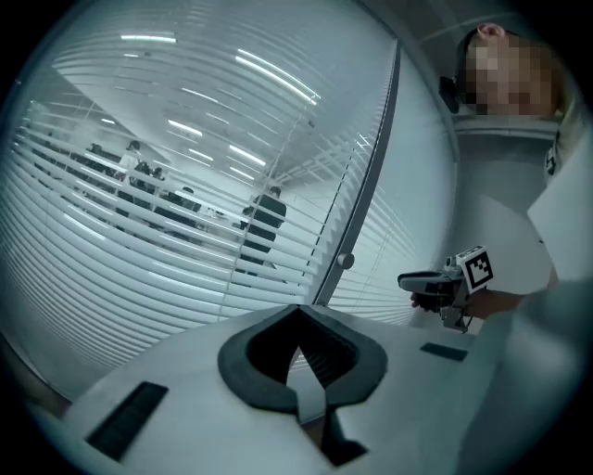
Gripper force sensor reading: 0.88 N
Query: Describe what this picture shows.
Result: A fisheye view from a gripper shows white blinds over a glass partition with people in a lit room beyond, while a person with a blurred face on the right has a gripper device with a black-and-white square marker by their hand.
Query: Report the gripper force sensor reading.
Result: 0.88 N
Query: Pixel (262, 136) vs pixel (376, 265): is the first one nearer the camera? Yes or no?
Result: Yes.
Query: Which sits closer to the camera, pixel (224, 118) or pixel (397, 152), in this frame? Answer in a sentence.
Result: Pixel (224, 118) sits closer.
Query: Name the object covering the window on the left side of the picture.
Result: It is a set of white horizontal blinds.
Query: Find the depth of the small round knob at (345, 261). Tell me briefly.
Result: Estimated at 24.6 cm.
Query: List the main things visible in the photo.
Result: Horizontal blinds, a glass partition, ceiling lights, several people, a gripper device with a square marker, and dark gripper parts in the foreground are visible.
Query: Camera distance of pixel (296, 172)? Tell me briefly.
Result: Looks like 21.1 cm.
